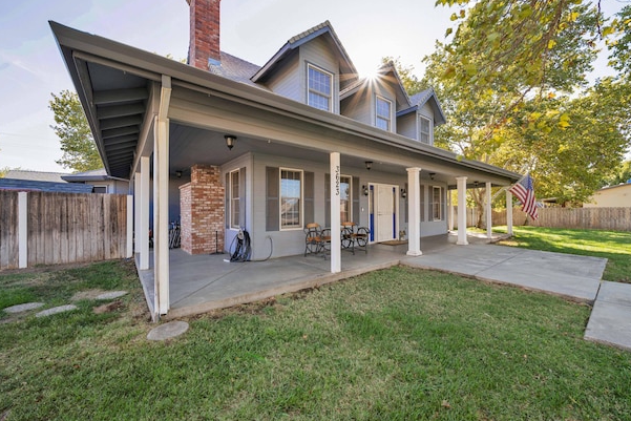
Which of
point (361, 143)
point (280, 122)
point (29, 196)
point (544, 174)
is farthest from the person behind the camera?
point (544, 174)

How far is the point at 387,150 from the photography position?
6192 millimetres

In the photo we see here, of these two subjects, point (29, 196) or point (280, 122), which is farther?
point (29, 196)

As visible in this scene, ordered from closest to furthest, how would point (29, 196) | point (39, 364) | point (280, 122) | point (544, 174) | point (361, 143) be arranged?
point (39, 364) < point (280, 122) < point (361, 143) < point (29, 196) < point (544, 174)

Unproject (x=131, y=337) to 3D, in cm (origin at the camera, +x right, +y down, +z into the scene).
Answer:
(-204, 142, 299)

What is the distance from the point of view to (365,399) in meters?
2.00

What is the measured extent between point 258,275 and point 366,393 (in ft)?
11.0

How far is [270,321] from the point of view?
11.0 ft

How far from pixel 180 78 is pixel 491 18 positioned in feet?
11.4

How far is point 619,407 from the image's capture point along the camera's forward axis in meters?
1.87

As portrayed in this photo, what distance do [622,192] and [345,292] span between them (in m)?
30.6

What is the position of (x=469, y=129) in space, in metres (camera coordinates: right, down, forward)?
(9.09, -4.73, 15.13)

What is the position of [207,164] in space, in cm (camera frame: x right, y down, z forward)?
(-323, -138, 802)

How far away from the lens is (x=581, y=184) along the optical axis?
1323 cm

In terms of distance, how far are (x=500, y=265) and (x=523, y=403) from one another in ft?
16.5

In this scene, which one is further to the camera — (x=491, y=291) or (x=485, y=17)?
(x=491, y=291)

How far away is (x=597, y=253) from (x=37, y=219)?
15591 mm

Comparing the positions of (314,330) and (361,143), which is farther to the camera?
(361,143)

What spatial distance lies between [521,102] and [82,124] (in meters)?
22.6

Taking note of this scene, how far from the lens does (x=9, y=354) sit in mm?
2679

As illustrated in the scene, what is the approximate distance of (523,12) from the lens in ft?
8.32

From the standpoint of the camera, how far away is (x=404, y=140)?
5.87 meters

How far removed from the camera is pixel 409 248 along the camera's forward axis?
23.9 feet
